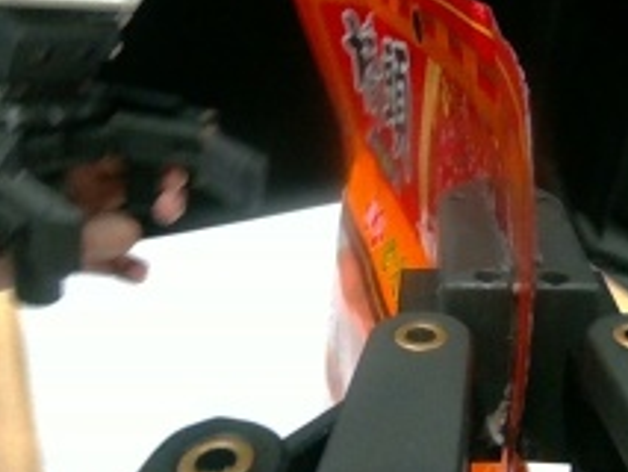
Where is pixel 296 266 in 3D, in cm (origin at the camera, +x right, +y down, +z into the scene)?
(-1.5, 3.1, 66.5)

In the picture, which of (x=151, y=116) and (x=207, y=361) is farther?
(x=207, y=361)

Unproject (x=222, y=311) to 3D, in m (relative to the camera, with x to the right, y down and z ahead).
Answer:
(-0.079, 0.067, 0.607)

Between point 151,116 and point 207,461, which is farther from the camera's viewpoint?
point 151,116

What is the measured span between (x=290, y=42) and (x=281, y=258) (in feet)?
2.558

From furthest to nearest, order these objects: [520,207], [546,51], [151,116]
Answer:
[546,51]
[151,116]
[520,207]

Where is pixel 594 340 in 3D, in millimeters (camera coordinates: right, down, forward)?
(31, 12, 68)

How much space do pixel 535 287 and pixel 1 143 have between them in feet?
0.849

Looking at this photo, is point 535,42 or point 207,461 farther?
point 535,42

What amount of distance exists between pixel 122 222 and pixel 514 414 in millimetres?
297

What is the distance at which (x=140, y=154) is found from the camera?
31.8 cm

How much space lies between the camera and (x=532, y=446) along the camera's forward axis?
0.265ft

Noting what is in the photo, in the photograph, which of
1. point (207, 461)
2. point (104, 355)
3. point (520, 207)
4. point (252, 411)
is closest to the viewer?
point (207, 461)

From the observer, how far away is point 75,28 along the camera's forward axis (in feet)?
0.998

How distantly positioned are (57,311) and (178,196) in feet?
1.062

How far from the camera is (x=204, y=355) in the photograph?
0.560 metres

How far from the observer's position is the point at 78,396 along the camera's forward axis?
52.6 cm

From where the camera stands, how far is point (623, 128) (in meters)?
1.458

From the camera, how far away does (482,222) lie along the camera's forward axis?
0.093 metres

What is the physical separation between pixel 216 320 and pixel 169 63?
0.807 meters

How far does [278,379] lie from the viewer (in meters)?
0.533

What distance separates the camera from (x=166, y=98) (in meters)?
0.348

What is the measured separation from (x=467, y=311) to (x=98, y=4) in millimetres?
276
